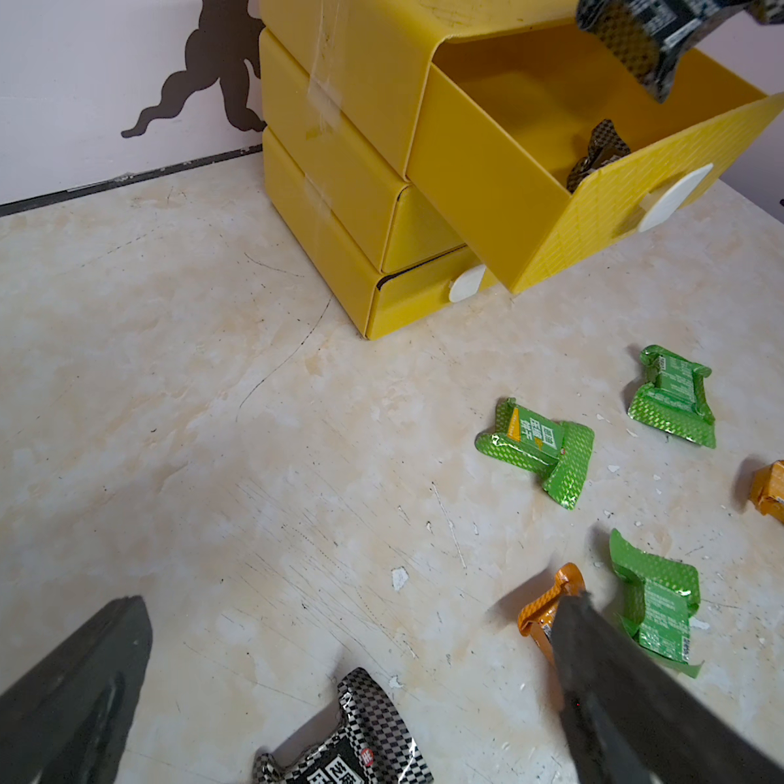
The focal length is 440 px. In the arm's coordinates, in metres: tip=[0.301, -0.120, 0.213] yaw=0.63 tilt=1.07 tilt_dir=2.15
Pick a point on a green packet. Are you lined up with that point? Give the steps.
Green packet: at (541, 445)
Going straight down, the gripper lands at: (310, 669)
Gap right in the picture ≈ 0.170 m
Gap up in the picture ≈ 0.135 m
Picture right, in the arm's axes = (cos(yaw), sin(yaw)) = (cos(0.63), sin(0.63)) = (0.808, 0.589)
Picture up, in the arm's axes = (-sin(yaw), cos(yaw)) = (-0.589, 0.808)
Move = gap right × picture right + gap up × picture up = 0.170 × (0.808, 0.589) + 0.135 × (-0.589, 0.808) = (0.058, 0.209) m
New position = tip + move = (0.301, -0.120) + (0.058, 0.209) = (0.359, 0.089) m
Length of the move = √(0.058² + 0.209²) = 0.217 m
Lined up (within 0.02 m)? 0.217 ≥ 0.02, so no
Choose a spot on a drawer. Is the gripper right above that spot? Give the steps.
Drawer: at (398, 230)
Going straight down, the gripper lands at: (310, 669)
Gap right in the picture ≈ 0.046 m
Gap up in the picture ≈ 0.225 m
Picture right, in the arm's axes = (cos(yaw), sin(yaw)) = (cos(0.63), sin(0.63)) = (0.808, 0.589)
Picture up, in the arm's axes = (-sin(yaw), cos(yaw)) = (-0.589, 0.808)
Move = gap right × picture right + gap up × picture up = 0.046 × (0.808, 0.589) + 0.225 × (-0.589, 0.808) = (-0.095, 0.209) m
New position = tip + move = (0.301, -0.120) + (-0.095, 0.209) = (0.206, 0.089) m
Length of the move = √((-0.095)² + 0.209²) = 0.230 m
Lined up (within 0.02 m)? 0.230 ≥ 0.02, so no
